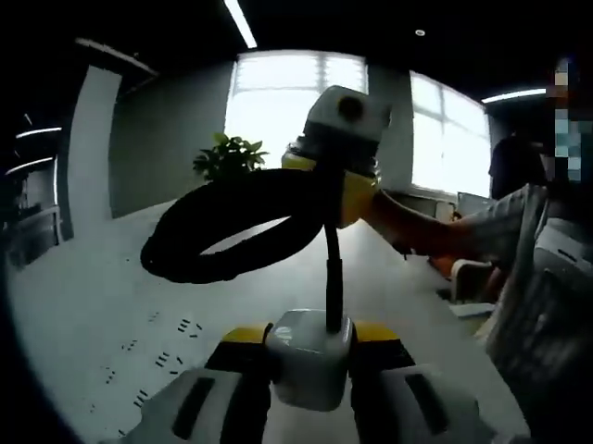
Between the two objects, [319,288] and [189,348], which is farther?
[319,288]

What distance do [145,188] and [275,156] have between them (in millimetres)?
2016

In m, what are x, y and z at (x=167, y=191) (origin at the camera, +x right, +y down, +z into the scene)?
(-1.882, -0.563, 2.150)

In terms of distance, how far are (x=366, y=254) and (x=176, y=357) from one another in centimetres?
38.5

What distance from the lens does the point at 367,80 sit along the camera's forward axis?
71.20 inches

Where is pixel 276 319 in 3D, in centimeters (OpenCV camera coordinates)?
(-3.4, 10.1, 21.3)

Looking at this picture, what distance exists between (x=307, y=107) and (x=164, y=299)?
2375mm

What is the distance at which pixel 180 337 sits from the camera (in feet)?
0.436

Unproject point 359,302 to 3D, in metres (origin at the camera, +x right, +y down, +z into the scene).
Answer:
(0.073, 0.094, 0.250)

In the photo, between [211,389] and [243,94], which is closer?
[211,389]

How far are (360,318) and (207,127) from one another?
2584 millimetres

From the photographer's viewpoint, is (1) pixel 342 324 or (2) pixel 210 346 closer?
(1) pixel 342 324

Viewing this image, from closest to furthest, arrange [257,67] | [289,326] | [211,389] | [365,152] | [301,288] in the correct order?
[211,389]
[289,326]
[365,152]
[301,288]
[257,67]

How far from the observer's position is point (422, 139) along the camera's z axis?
2.015 metres

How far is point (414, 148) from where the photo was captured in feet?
6.736

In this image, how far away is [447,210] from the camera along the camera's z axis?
7.184 feet

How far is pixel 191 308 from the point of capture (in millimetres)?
209

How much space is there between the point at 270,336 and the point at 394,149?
2504 millimetres

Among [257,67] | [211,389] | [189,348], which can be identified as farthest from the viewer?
[257,67]

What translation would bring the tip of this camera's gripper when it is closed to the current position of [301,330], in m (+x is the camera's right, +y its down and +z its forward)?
(0.001, -0.001, -0.034)

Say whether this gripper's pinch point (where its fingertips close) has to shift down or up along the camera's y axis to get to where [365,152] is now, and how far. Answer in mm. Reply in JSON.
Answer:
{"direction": "up", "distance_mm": 131}

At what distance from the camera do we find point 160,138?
75.65 inches

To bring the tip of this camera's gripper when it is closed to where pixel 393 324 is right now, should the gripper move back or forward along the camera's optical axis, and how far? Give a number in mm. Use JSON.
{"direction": "forward", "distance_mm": 78}

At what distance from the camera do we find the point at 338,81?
6.117 feet

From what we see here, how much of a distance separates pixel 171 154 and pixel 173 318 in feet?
8.936

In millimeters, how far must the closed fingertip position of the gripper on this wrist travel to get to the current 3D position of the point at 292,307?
122

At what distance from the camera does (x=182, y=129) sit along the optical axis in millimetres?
1926
